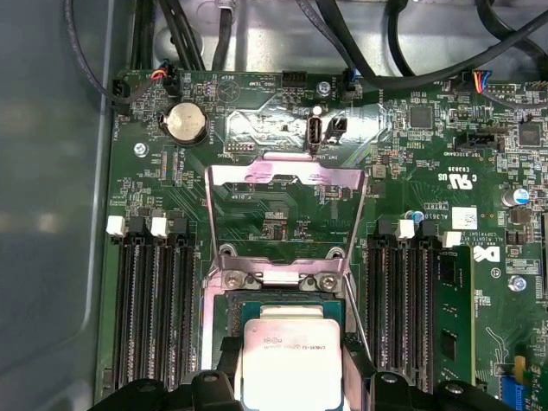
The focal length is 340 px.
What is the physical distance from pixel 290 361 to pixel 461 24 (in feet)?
0.68

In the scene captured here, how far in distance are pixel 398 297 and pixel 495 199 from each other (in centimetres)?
7.3

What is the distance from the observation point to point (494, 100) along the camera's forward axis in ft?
0.60

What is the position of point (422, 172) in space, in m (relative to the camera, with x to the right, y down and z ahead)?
(0.077, -0.017, 0.179)

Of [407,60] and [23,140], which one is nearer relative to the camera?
[23,140]

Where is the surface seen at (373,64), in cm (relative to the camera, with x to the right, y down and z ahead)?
(5.8, -8.1, 19.8)

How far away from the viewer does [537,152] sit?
0.18m

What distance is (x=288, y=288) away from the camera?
0.17 metres

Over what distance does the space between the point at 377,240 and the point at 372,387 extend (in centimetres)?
8.0

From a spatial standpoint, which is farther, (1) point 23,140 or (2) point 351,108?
(2) point 351,108

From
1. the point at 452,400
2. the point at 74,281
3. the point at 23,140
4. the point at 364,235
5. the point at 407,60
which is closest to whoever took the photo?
the point at 452,400

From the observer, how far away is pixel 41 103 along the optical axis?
12.8cm

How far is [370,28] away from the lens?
0.20m

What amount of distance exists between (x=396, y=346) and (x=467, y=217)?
7.5 centimetres

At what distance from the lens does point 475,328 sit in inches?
6.76

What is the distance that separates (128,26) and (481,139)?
203mm

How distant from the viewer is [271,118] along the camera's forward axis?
18.1cm

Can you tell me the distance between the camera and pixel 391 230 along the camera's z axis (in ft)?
0.52

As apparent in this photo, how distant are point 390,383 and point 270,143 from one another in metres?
0.12

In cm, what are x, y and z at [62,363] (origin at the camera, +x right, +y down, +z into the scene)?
(-9.1, 6.8, 14.5)

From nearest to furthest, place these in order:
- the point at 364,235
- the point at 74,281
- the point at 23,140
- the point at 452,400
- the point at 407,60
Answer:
1. the point at 452,400
2. the point at 23,140
3. the point at 74,281
4. the point at 364,235
5. the point at 407,60

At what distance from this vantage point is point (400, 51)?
7.45 inches
